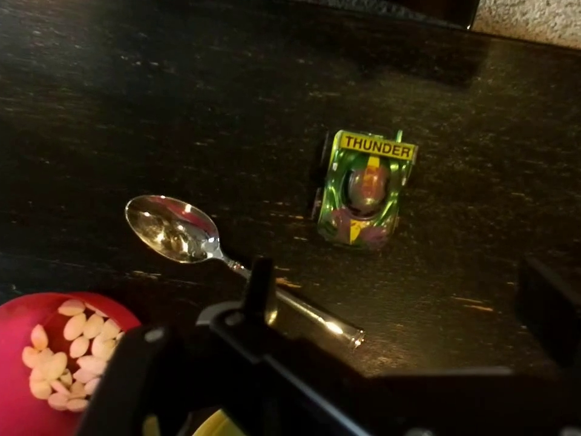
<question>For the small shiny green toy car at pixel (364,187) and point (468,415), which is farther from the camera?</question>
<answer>small shiny green toy car at pixel (364,187)</answer>
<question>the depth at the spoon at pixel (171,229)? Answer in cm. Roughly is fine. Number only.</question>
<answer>32</answer>
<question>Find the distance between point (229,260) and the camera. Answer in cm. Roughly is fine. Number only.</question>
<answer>33</answer>
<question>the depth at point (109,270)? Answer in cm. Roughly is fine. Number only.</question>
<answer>34</answer>
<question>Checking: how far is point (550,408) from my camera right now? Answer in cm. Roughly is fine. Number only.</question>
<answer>7</answer>
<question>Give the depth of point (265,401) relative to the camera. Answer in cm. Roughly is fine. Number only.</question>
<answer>10</answer>
